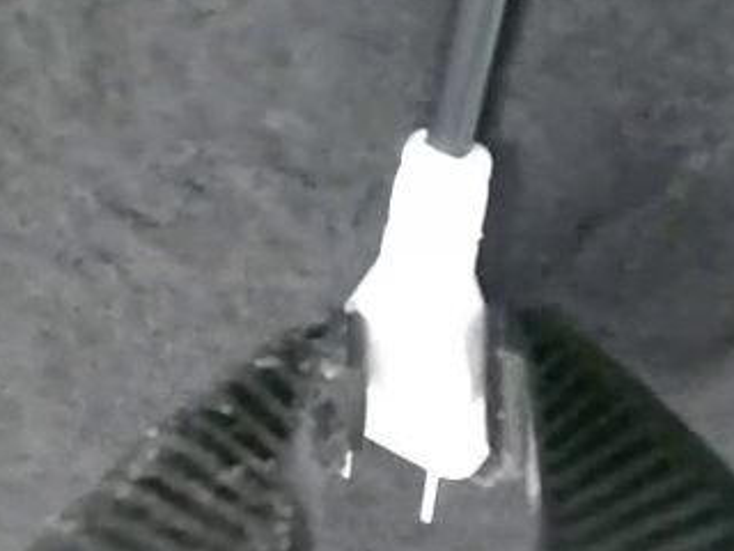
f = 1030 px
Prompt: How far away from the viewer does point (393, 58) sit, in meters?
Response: 0.112 m from the camera.

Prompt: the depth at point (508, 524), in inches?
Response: Maybe 6.3 in.

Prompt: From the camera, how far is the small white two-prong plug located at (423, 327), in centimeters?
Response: That's 12.7 cm.

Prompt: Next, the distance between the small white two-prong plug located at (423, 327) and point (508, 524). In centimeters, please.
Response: Best guess: 4.8 cm.

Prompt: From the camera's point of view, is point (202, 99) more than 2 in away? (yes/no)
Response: yes

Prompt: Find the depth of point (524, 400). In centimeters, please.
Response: Approximately 11.7 cm.

